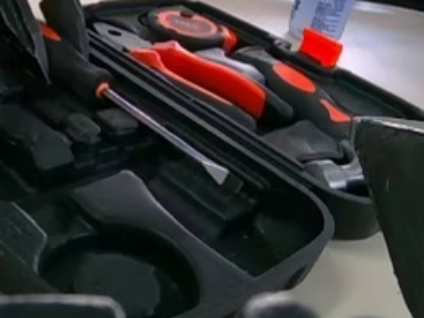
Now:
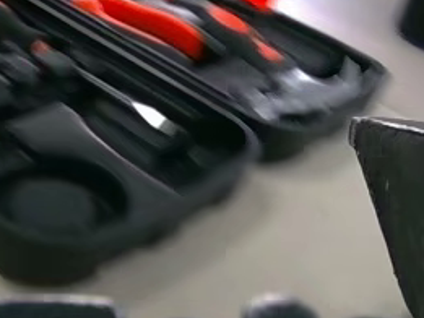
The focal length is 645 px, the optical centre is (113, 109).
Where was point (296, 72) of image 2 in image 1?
hidden
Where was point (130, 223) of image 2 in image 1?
[199, 305]
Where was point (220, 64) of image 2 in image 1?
[286, 126]
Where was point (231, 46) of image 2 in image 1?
[297, 107]
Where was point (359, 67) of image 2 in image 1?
out of view
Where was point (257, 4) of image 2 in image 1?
[324, 61]
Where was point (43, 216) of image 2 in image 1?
[104, 292]
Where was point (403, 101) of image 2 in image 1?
out of view
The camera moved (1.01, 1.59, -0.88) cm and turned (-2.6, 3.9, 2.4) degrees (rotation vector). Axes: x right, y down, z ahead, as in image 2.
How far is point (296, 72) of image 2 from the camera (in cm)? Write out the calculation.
In image 1: hidden, so can't triangulate
Estimated depth ~ 37.7 cm
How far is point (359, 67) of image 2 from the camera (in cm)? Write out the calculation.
In image 1: out of view, so can't triangulate
Estimated depth ~ 38.8 cm
